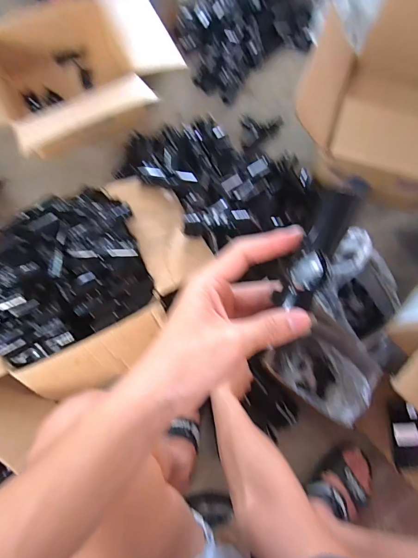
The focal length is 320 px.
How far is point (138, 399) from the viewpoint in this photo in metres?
0.217

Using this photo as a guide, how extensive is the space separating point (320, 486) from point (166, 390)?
1.890ft

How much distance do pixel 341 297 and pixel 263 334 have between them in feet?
2.145

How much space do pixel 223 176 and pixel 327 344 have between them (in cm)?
42.8

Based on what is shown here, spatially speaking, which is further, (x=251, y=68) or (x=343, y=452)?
(x=251, y=68)

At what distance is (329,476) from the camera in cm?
65.3

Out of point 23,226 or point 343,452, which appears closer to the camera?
point 23,226

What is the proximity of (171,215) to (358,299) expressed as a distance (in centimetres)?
49.9

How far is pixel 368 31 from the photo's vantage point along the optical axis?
92.5 centimetres

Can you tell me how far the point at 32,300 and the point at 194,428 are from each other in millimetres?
396

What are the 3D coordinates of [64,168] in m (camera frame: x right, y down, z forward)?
(-0.411, -0.314, 0.918)

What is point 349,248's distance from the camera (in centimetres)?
68.0

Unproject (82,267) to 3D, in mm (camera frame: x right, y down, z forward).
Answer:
(-244, -23, 622)

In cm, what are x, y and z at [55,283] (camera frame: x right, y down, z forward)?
(-29.3, 0.9, 61.8)

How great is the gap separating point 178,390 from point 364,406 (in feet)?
1.811

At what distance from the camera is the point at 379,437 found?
729mm

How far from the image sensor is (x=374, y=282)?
740 mm

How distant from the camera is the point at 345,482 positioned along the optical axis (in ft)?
2.128

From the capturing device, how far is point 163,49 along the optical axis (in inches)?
32.17

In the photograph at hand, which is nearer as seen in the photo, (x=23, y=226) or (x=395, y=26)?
(x=23, y=226)

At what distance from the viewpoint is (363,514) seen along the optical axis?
652 millimetres

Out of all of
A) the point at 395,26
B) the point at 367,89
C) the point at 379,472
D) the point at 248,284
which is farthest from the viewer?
the point at 367,89

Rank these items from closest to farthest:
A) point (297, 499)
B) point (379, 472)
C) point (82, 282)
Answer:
point (297, 499) < point (82, 282) < point (379, 472)
